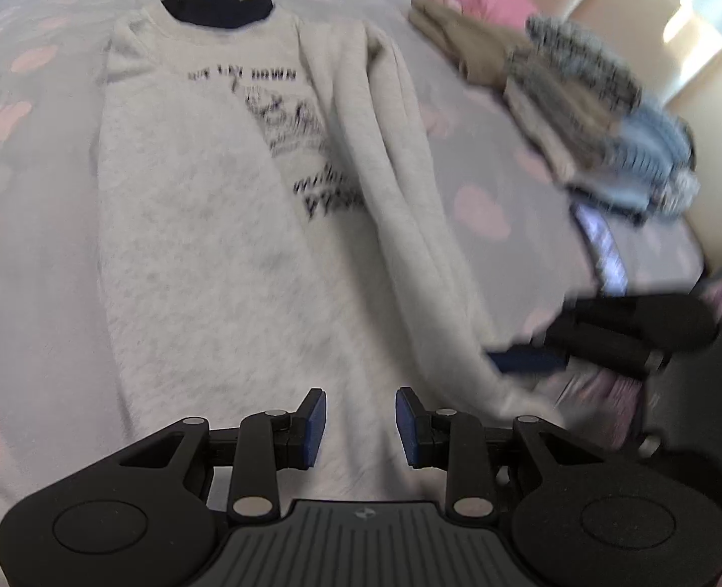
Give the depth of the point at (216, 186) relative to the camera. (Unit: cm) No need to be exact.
22 cm
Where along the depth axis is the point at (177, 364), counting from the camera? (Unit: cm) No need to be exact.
17 cm
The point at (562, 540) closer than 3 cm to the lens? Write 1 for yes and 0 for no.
0
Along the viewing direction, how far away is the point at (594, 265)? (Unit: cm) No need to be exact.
42 cm
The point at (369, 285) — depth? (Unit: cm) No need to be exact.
26 cm
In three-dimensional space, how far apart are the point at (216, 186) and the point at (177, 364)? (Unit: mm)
115 mm
